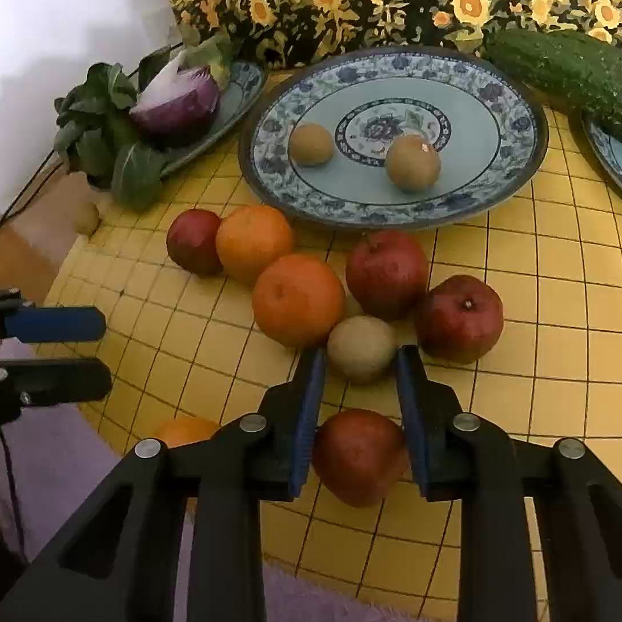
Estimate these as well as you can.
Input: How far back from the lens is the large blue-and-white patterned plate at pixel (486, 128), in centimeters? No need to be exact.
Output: 18 centimeters
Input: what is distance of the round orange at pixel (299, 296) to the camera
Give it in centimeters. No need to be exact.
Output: 12 centimeters
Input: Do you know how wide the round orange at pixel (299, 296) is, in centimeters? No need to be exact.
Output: 3 centimeters
